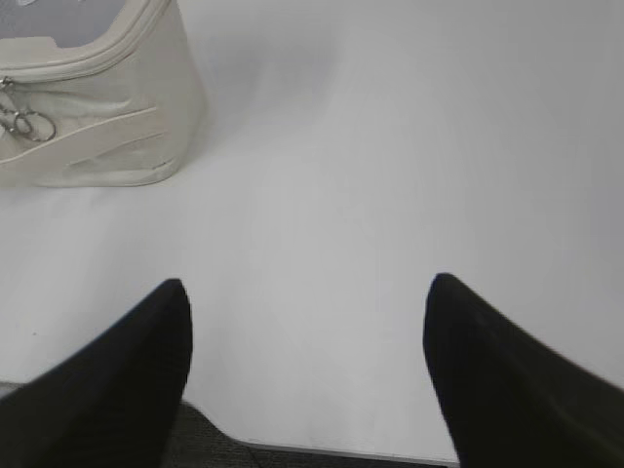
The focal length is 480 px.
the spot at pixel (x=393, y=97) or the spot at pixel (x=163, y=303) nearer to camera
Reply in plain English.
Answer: It looks like the spot at pixel (x=163, y=303) is nearer.
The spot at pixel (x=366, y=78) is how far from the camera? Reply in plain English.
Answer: Its depth is about 18.6 inches.
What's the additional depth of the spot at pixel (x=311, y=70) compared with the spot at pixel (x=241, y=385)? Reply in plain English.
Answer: The spot at pixel (x=311, y=70) sits 6.9 inches further back.
